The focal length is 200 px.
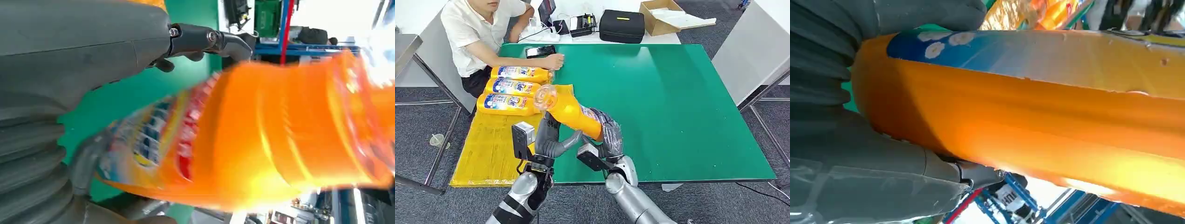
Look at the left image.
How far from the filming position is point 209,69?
775mm

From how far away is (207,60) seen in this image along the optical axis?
2.455ft

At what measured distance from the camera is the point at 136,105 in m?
0.463
